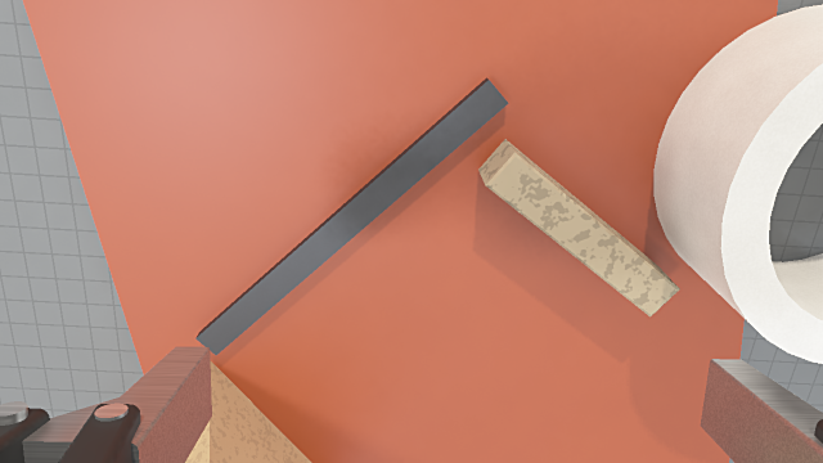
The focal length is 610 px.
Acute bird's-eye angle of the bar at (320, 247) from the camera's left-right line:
42 deg
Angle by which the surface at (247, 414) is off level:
90 deg
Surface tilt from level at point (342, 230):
0 deg
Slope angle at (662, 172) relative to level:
90 deg
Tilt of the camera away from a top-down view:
22 deg
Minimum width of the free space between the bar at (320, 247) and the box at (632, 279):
9 mm
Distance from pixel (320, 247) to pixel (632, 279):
106 mm
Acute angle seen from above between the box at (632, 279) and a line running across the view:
39 deg
